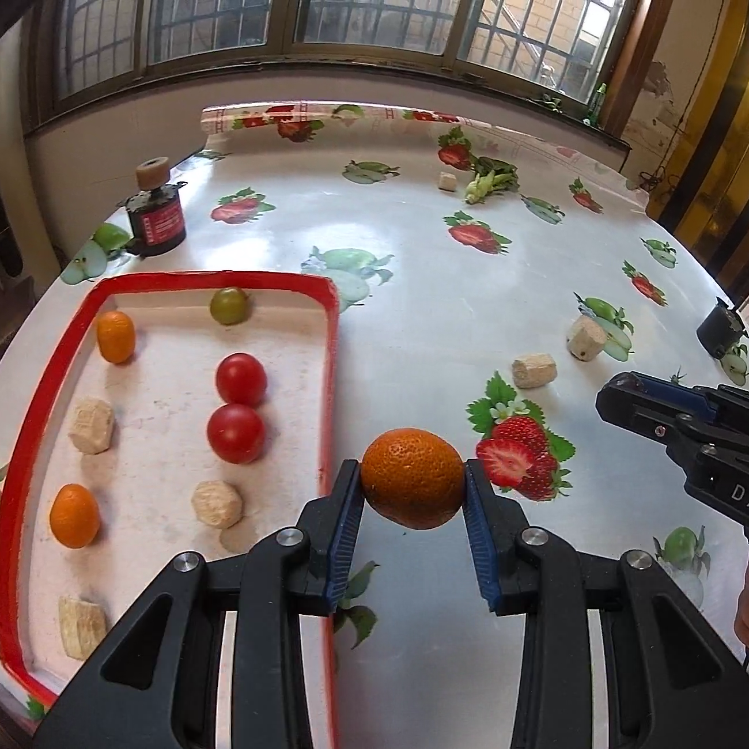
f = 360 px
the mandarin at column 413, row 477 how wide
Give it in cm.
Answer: ~3.3 centimetres.
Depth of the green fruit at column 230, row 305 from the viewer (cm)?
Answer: ~21.9 centimetres.
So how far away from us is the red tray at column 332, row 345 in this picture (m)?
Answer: ~0.202 metres.
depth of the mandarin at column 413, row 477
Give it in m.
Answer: ~0.105 metres.
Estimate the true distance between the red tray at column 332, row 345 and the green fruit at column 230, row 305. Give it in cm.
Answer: ~8.6 centimetres.
